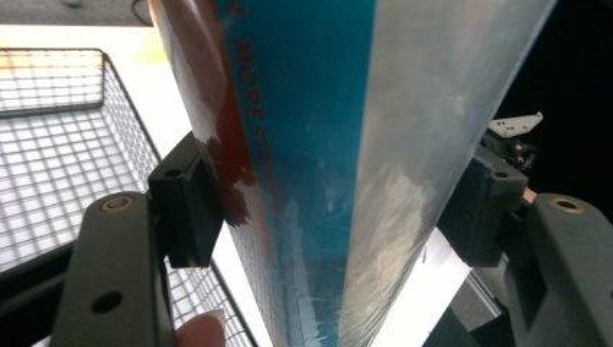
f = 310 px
Operator: Could you estimate how far the spot at 422,285 is from the camera?
Robot: about 44.2 centimetres
Operator: how about the spot at 58,68, is it farther than 20 centimetres from the camera
Robot: yes
Operator: Relative to the camera, is the spot at 165,232 farther off than the spot at 448,291?
Robot: no
